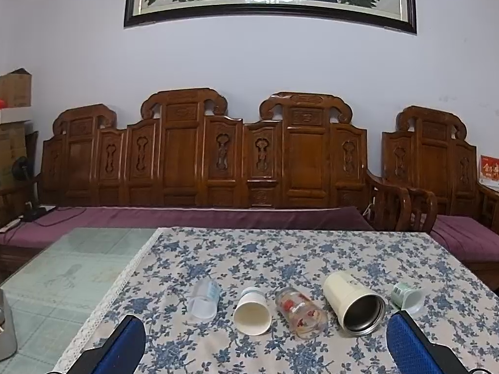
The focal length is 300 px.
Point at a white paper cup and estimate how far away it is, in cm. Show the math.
Pixel: (252, 314)
Edge pixels: (234, 310), (269, 310)
Apparent size = 269 - 234 = 35 px
Real size ≈ 6.2 cm
Distance = focal length · real size / apparent size = 300 · 6.2 / 35 = 53.1 cm
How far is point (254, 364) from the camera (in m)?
0.462
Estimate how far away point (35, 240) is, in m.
1.117
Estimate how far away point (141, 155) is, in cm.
162.8
